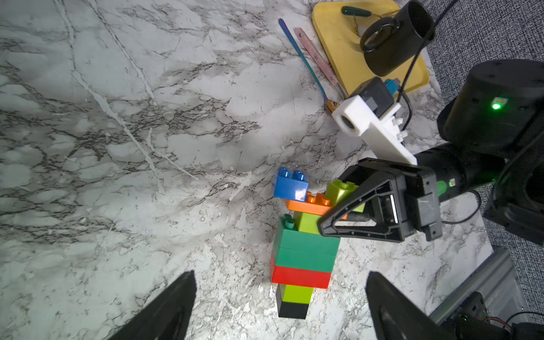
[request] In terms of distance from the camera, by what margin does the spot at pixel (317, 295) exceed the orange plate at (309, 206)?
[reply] That's about 8.9 centimetres.
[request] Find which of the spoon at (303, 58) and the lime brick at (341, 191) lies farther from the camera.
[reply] Probably the spoon.
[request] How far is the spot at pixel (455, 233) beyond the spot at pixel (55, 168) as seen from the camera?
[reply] It's 24.6 centimetres deeper.
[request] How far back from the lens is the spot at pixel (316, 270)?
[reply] It's 19.6 centimetres away.
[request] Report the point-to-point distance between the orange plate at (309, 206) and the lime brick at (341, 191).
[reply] About 3.4 centimetres apart.
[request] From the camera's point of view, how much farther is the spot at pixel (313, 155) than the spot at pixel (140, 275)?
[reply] Around 11.3 centimetres deeper.
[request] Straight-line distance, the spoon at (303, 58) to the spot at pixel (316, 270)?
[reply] About 30.9 centimetres, straight-line.
